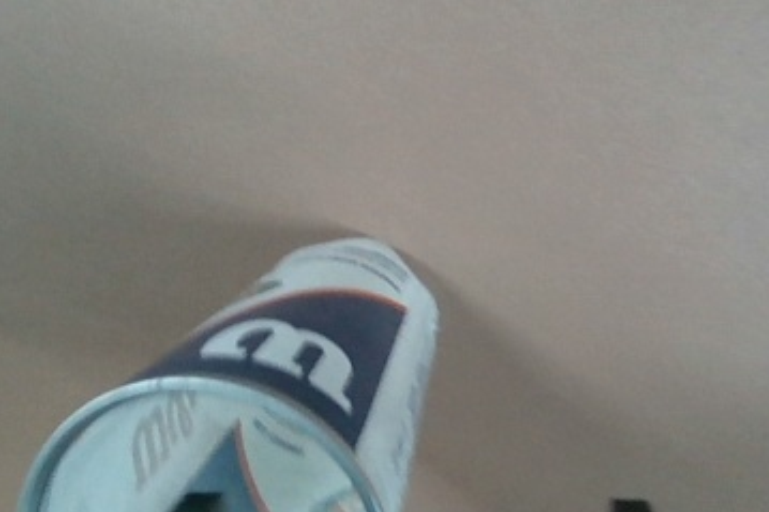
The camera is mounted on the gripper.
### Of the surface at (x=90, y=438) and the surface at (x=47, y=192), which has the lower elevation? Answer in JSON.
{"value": "surface at (x=47, y=192)"}

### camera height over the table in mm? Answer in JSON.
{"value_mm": 355}

